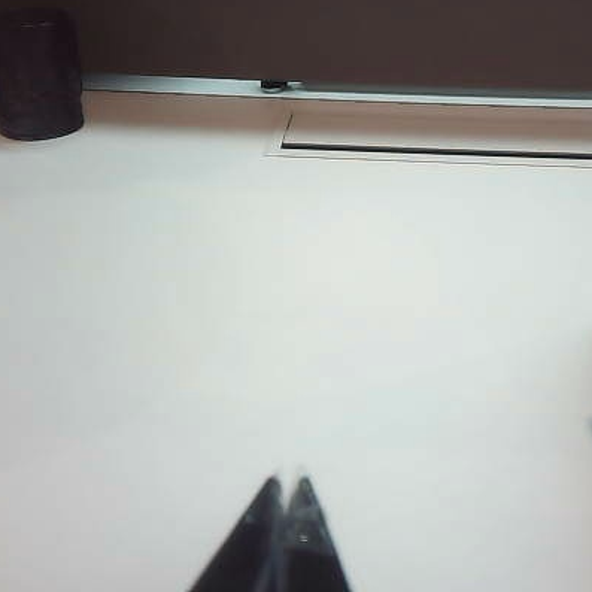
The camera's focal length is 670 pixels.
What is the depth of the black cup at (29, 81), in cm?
55.1
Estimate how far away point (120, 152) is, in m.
0.564
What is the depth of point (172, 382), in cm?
33.1
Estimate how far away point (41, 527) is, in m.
0.262
